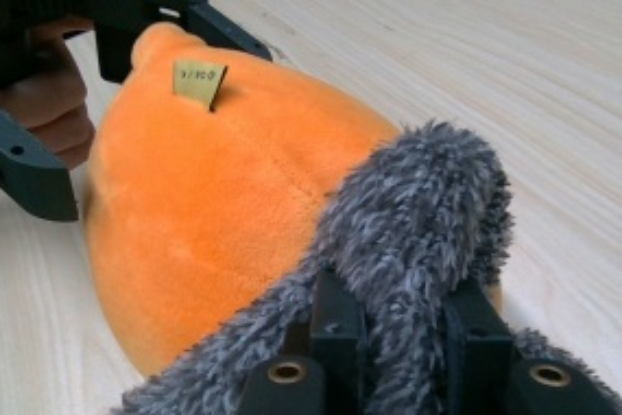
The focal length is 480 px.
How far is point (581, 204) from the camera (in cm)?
22.7
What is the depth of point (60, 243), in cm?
26.8
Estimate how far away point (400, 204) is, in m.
0.087
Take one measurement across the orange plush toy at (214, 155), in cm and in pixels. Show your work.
Real size ~ 9.4 cm
Edge pixels: (101, 301), (282, 68)
Size in pixels = sqrt((282 - 101)**2 + (301 - 68)**2) = 295 px
